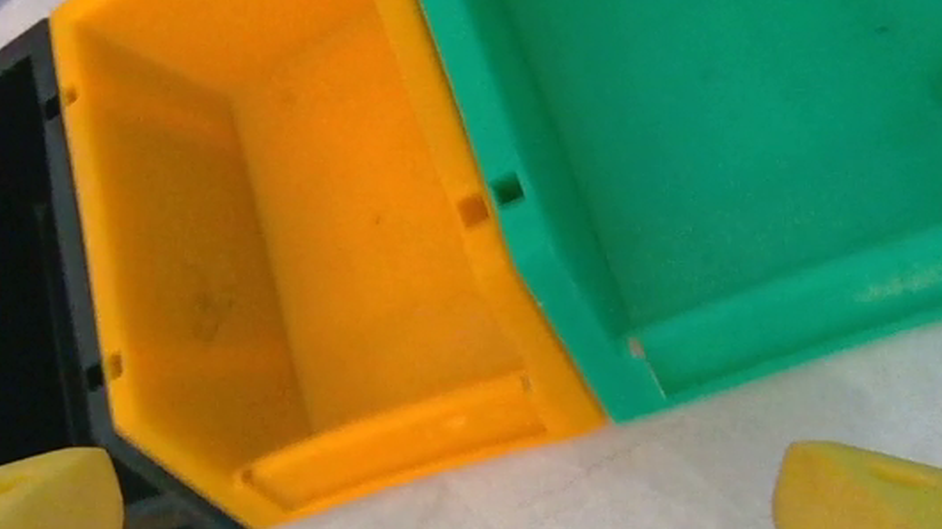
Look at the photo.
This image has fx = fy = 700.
Seen from the wrist camera, the green plastic bin at (x=719, y=11) sits off the gripper axis vertically, at 3.4cm up.
The lateral correction needed for the green plastic bin at (x=719, y=11) is to the right.
The Euclidean distance from the gripper fingertips to the yellow-orange bin at (x=325, y=332) is 17.0cm.
The green plastic bin at (x=719, y=11) lies ahead of the gripper tips, along the gripper axis, by 15.9cm.
